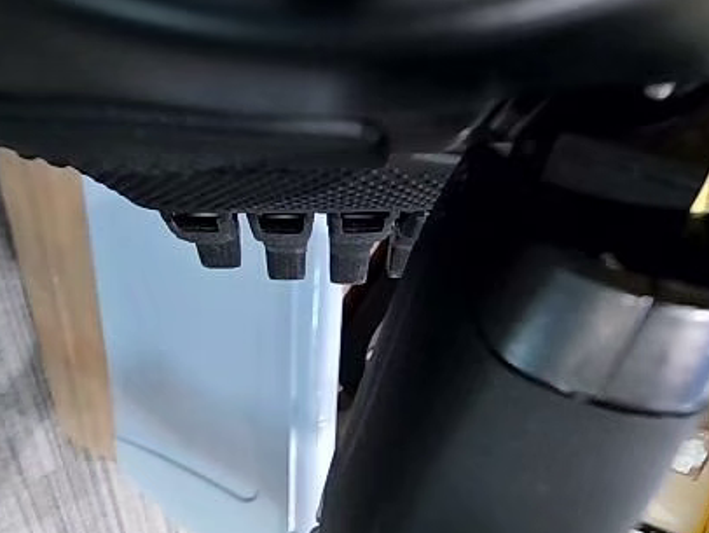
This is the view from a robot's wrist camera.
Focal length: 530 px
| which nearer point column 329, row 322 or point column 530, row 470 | point column 530, row 470 |
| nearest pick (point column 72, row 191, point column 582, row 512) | point column 582, row 512 |
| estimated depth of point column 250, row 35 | 51 mm |
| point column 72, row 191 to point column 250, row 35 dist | 567 mm |
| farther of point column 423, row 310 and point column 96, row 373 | point column 96, row 373 |
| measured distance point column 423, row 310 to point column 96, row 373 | 623 mm |
